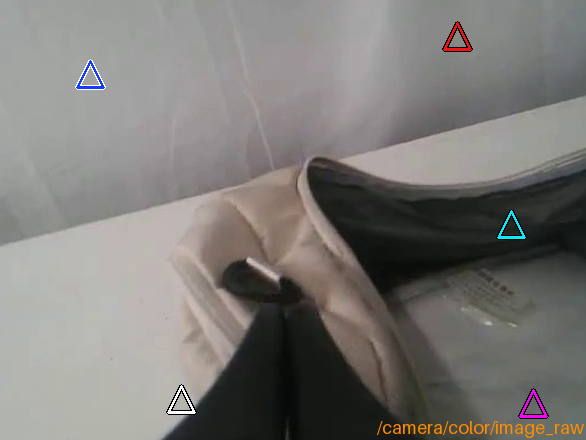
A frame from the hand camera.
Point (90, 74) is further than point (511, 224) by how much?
Around 36.1 centimetres.

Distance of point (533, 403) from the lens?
Around 30.4 centimetres.

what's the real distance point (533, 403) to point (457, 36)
Around 62.8 centimetres.

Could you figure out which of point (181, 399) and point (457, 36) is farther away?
Point (457, 36).

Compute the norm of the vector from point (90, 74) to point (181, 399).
Around 46.6 centimetres.

